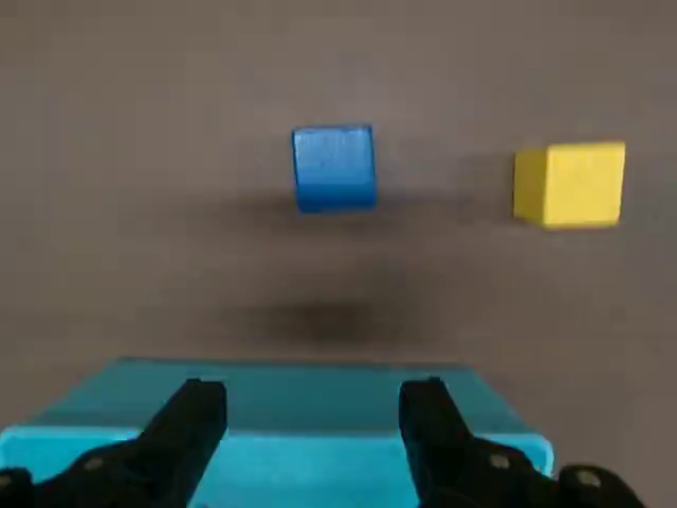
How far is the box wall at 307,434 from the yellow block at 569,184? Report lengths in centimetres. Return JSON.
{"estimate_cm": 21.9}

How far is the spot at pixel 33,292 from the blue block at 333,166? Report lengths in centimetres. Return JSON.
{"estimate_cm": 25.4}

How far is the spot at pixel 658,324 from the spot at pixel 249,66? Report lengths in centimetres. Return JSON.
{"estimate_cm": 37.4}

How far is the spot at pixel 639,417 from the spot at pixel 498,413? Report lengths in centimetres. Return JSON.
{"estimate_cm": 17.9}

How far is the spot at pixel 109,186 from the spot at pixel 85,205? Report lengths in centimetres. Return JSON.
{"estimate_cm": 2.4}

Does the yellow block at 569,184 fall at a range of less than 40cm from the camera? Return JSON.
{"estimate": true}

